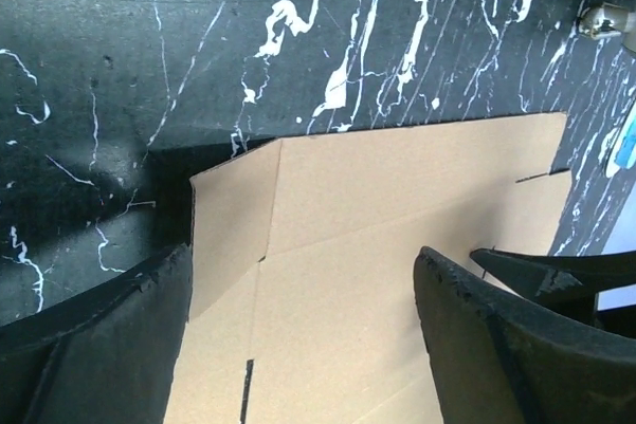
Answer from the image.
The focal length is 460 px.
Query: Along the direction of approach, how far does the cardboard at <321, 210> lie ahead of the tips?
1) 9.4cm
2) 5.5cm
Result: 2)
